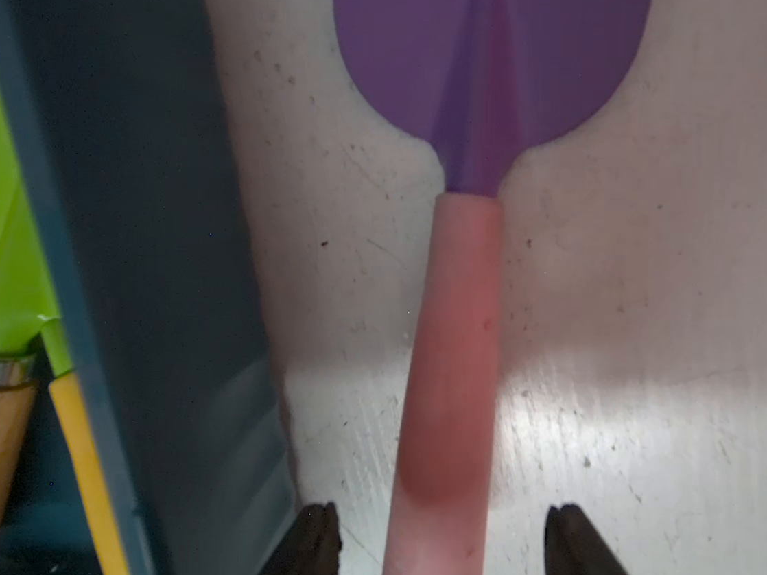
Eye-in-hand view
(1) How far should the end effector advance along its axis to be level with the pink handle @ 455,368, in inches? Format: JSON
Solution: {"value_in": 0.9}
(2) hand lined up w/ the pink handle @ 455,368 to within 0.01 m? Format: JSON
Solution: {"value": false}
